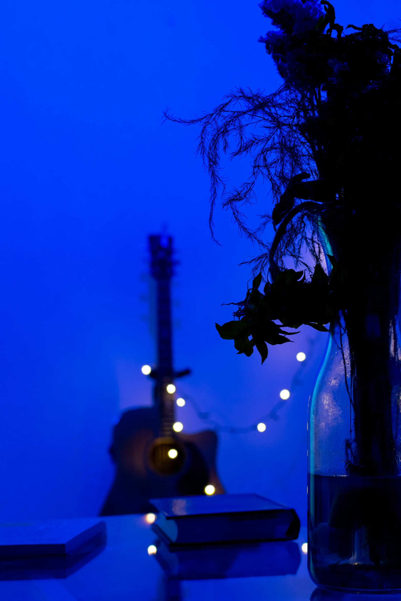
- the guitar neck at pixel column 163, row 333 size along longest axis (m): 0.562
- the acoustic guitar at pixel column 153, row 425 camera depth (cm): 236.9
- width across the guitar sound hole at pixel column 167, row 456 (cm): 9.7
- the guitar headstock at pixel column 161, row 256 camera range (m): 2.393
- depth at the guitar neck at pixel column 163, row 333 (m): 2.361
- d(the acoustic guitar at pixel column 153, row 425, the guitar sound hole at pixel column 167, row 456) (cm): 9.4
